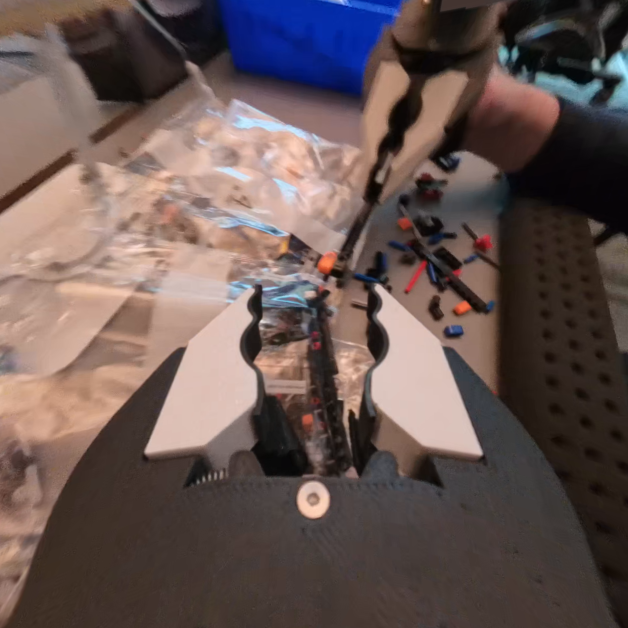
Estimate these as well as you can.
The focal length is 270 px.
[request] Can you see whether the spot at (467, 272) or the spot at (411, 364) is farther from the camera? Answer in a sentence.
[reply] It's the spot at (467, 272).
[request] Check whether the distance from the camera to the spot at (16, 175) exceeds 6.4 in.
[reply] Yes.
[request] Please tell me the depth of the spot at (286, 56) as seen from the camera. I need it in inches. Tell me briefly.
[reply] 16.7 in.
